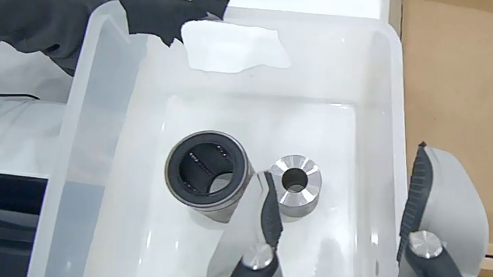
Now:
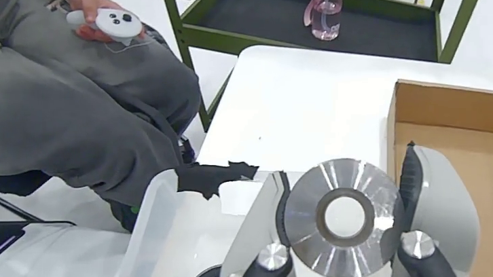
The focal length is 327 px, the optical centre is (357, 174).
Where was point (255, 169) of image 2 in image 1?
[225, 4]
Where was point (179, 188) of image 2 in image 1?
[131, 29]
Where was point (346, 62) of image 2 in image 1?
out of view
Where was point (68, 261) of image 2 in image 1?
[36, 135]
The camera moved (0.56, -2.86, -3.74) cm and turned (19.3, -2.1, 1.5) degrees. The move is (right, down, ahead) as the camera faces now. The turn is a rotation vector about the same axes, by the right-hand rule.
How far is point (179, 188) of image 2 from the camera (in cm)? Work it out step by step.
Match in image 1: (131, 29)
Lens distortion: too large to triangulate
Depth ≈ 27.4 cm
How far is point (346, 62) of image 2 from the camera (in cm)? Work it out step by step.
Match in image 1: out of view, so can't triangulate
Depth ≈ 52.9 cm
